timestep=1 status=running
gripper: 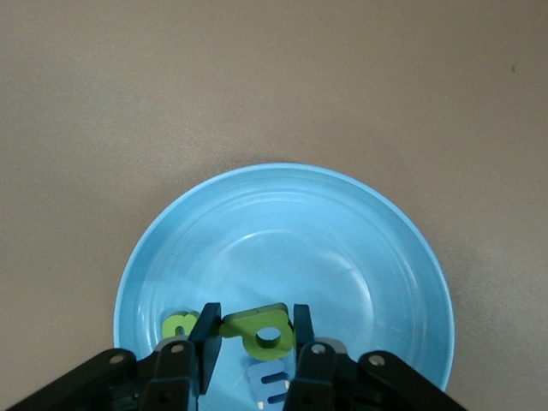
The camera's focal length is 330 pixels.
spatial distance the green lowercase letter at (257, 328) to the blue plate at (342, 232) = 85mm
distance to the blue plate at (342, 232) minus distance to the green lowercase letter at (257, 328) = 54mm
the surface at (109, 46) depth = 220mm
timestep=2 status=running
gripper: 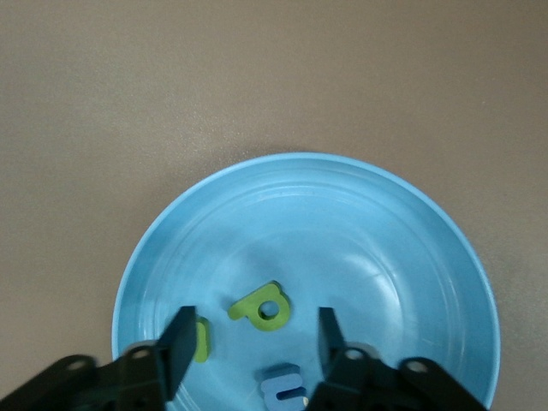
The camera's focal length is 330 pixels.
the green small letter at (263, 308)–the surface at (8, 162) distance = 177mm
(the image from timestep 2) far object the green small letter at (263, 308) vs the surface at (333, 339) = the green small letter at (263, 308)
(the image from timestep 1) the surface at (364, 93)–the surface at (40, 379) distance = 291mm
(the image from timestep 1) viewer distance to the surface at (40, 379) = 225mm
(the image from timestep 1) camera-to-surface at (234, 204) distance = 208mm
